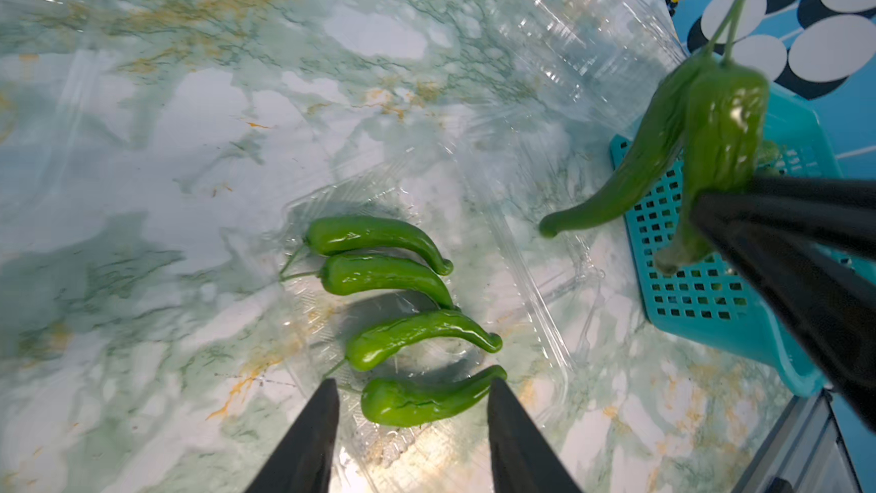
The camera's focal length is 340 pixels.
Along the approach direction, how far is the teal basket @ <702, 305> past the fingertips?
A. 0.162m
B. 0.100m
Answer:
A. 0.162m
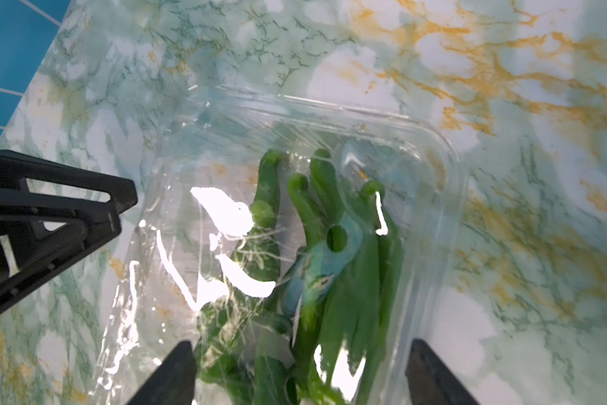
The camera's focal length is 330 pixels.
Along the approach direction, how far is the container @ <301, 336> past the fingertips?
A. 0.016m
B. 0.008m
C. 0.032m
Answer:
C. 0.032m
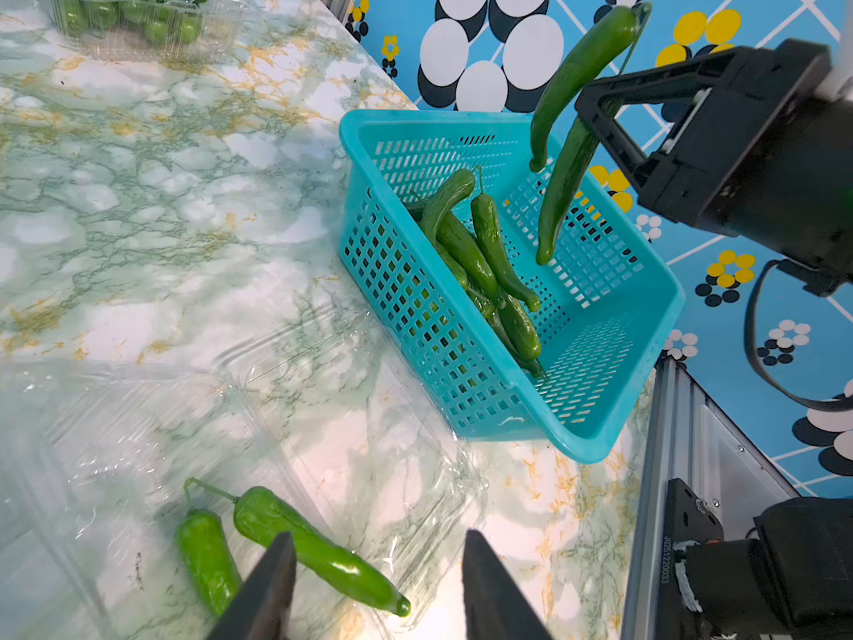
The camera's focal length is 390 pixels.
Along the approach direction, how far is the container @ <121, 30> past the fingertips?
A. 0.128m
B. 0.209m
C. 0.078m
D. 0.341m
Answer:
D. 0.341m
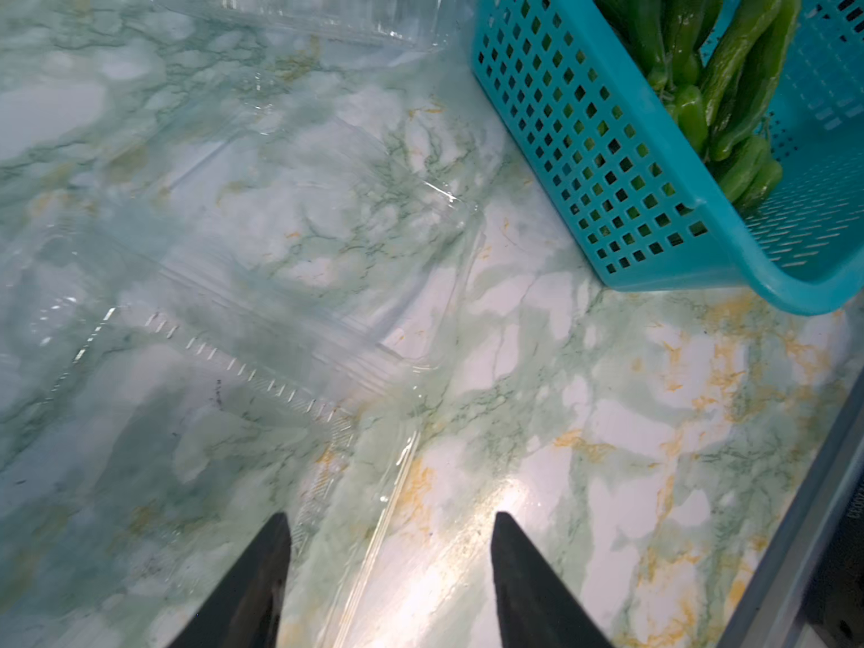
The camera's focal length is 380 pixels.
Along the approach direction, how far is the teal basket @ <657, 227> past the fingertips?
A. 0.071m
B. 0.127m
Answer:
B. 0.127m
